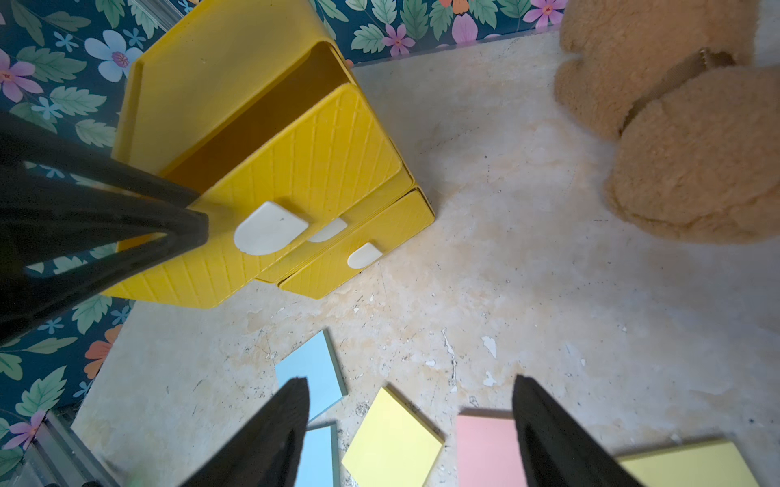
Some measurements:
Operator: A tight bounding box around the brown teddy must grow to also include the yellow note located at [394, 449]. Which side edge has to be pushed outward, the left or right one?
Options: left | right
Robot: left
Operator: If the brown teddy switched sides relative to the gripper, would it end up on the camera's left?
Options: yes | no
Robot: yes
